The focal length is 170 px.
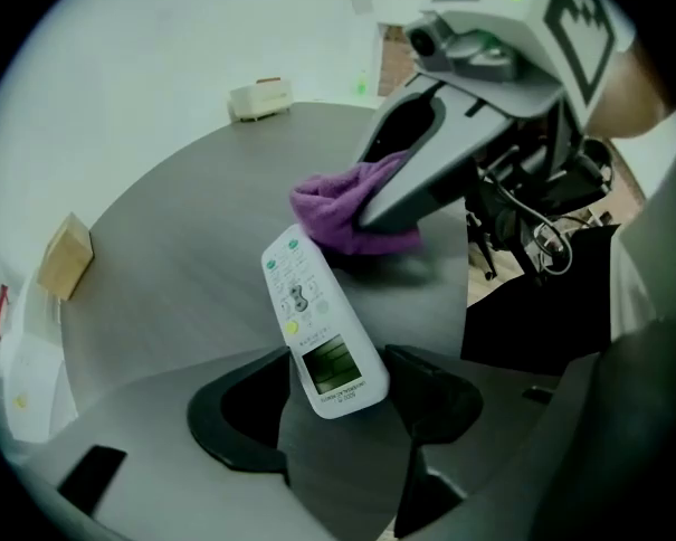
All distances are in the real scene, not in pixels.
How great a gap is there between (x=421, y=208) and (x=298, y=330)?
9.8 cm

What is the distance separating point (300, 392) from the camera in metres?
0.10

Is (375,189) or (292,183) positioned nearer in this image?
(375,189)

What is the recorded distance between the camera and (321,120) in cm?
41.3

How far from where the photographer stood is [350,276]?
0.15 metres

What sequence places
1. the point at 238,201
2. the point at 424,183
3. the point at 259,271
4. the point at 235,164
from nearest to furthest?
the point at 424,183
the point at 259,271
the point at 238,201
the point at 235,164

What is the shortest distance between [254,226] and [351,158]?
0.21 metres

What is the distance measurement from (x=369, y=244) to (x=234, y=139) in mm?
504

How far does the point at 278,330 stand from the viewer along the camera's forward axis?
120 millimetres

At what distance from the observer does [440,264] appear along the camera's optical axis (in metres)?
0.16

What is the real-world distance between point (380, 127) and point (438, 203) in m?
0.07

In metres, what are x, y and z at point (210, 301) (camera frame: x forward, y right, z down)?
(0.127, -0.112, 0.028)

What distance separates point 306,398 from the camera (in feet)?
0.32

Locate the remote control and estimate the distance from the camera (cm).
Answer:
(315,319), 9.6 cm

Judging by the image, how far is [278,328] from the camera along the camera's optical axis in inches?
4.75

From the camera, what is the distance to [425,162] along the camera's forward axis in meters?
0.07

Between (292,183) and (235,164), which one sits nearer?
(292,183)

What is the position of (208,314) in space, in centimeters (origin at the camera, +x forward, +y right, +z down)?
(12.1, -11.1, 3.8)
